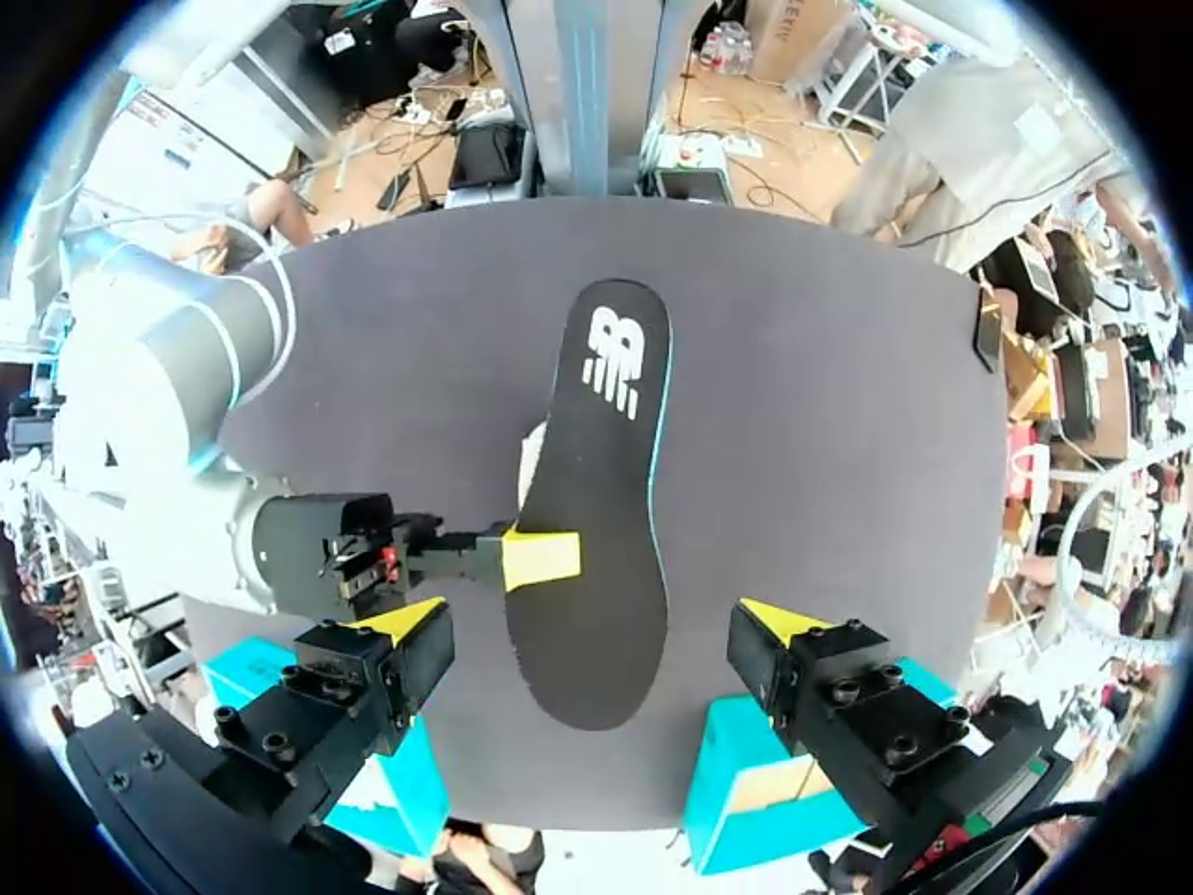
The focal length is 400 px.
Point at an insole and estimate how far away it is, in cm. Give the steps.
Pixel: (591, 506)
Edge pixels: (521, 503), (652, 505)
Size in the image = sqrt((652 - 521)^2 + (505 - 503)^2) = 131 px
Real size: about 6.6 cm
Distance = focal length * real size / size in the image = 400 * 6.6 / 131 = 20.2 cm
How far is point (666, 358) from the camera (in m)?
0.197
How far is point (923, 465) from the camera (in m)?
0.419
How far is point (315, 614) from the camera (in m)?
0.161
